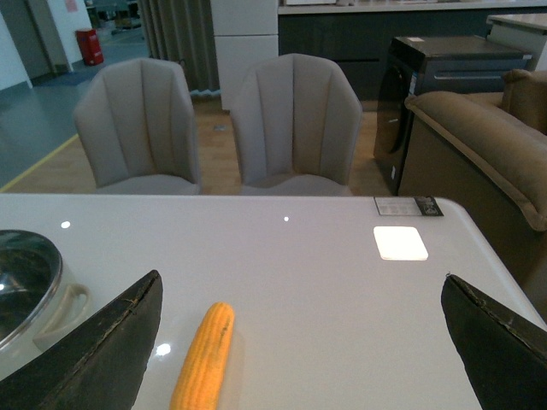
pre-approach fingertip alignment for the corn = left: 8 cm, then down: 27 cm
remaining fingertip advance to the corn = 17 cm
